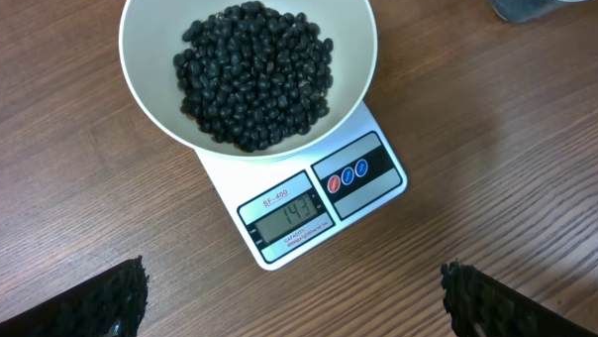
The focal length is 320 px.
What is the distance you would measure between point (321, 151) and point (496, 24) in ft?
0.811

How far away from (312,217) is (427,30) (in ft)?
0.758

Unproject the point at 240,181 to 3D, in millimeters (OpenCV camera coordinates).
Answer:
(-50, 11, 273)

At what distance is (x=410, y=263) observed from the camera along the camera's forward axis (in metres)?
0.295

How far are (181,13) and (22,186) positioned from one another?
207 mm

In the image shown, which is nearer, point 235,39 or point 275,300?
point 235,39

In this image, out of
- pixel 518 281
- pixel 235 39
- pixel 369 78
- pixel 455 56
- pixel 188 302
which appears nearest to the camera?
pixel 369 78

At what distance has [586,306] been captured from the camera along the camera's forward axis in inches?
11.75

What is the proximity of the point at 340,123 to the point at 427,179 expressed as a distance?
146 mm

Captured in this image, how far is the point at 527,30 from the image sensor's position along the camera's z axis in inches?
13.45

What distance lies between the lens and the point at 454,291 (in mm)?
97

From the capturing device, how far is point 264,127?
25.0 centimetres

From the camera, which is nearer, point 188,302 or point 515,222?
point 188,302

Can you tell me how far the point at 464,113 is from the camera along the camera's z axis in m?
0.321

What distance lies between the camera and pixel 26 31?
30.5 centimetres

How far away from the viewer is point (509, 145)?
1.047 feet

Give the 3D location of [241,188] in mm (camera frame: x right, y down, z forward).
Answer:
(-49, 17, 273)

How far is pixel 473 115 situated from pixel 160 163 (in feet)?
1.011

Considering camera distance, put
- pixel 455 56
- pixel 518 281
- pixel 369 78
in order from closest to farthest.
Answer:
1. pixel 369 78
2. pixel 518 281
3. pixel 455 56

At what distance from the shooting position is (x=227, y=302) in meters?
0.279

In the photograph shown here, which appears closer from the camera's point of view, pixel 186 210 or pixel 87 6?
pixel 186 210

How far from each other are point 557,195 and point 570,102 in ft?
0.336

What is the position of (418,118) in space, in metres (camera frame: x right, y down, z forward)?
(0.119, -0.050, 0.317)
